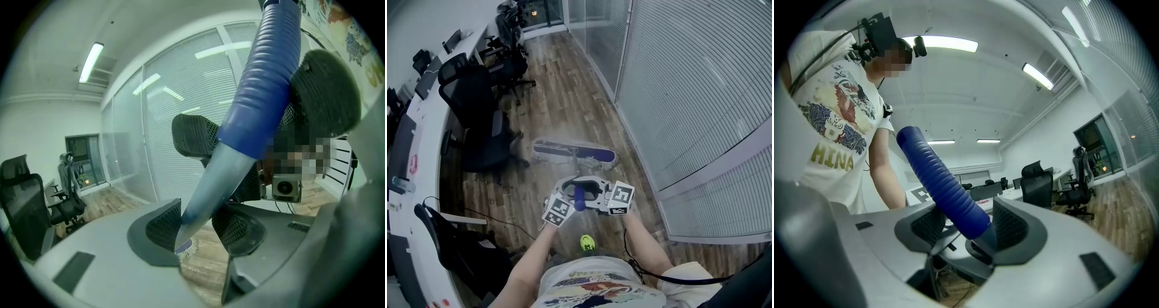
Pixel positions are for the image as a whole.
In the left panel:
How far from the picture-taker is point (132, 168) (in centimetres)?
145.4

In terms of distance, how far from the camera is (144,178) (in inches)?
52.97

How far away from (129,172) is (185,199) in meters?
1.270

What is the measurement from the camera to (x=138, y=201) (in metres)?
1.604

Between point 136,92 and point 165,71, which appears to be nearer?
point 165,71

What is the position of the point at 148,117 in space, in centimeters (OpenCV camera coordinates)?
(-63.0, -49.4, 108.6)

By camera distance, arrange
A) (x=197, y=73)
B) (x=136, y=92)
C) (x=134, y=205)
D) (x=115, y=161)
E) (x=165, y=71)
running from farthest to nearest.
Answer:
1. (x=115, y=161)
2. (x=134, y=205)
3. (x=136, y=92)
4. (x=165, y=71)
5. (x=197, y=73)

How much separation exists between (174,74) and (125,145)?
142.6cm

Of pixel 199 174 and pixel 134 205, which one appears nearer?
pixel 199 174

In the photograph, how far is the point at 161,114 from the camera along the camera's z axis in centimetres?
98.9

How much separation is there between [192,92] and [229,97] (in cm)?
35.6

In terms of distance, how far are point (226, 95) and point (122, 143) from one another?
1884mm

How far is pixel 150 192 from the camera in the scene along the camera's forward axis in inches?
53.12

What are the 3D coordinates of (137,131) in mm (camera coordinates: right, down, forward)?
(-880, -361, 1222)

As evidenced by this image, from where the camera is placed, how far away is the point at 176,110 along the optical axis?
0.898 meters

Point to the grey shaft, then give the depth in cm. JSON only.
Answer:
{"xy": [210, 192], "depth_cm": 7.6}

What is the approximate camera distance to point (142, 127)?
116.0 centimetres

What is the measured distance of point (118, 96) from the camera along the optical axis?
4.578 ft
